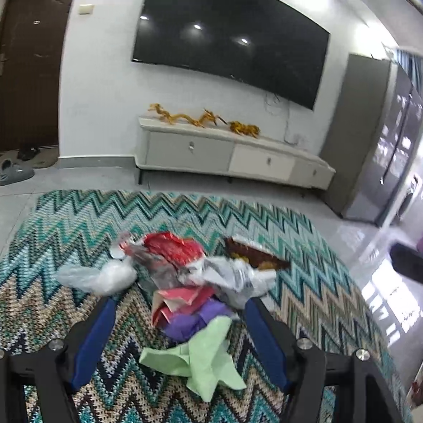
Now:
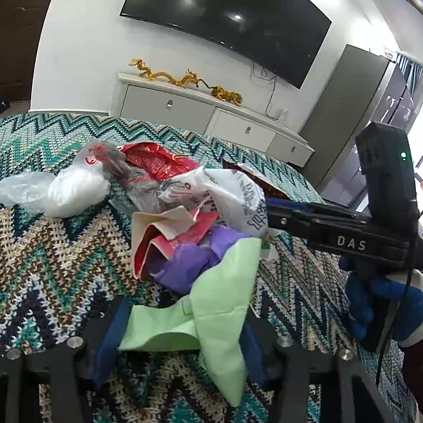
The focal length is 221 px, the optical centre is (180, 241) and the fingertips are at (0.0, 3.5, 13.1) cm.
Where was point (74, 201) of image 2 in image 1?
[114, 287]
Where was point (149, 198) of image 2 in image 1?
[165, 278]
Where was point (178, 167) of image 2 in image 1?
[187, 250]
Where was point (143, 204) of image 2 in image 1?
[160, 283]
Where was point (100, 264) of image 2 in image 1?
[132, 325]
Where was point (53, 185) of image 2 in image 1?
[99, 278]
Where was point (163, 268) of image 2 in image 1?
[167, 328]
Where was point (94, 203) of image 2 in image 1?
[127, 286]
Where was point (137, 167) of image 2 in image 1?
[157, 254]
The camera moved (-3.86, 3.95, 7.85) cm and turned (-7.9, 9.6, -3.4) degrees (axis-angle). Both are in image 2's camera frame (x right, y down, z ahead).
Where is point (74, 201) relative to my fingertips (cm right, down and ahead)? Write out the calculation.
Match in image 1: (114, 287)
Lens distortion: too large to triangulate
Estimated depth ≈ 13.4 cm
Right of the camera ≈ -7.1 cm
Down from the camera ≈ -2.7 cm
From the fingertips = (right, down, depth) - fingertips = (-7.1, -2.7, 13.4) - (0.0, 3.5, 13.1) = (-7.1, -6.2, 0.3) cm
If I closed now, would that point be between the fingertips? no
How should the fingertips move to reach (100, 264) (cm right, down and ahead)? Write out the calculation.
Match in image 1: (132, 325)
Lens distortion: too large to triangulate
Estimated depth ≈ 13.5 cm
Right of the camera ≈ -5.2 cm
Down from the camera ≈ 1.5 cm
From the fingertips = (right, down, depth) - fingertips = (-5.2, 1.5, 13.5) - (0.0, 3.5, 13.1) = (-5.2, -2.0, 0.4) cm
If I closed now, would that point be between the fingertips? no
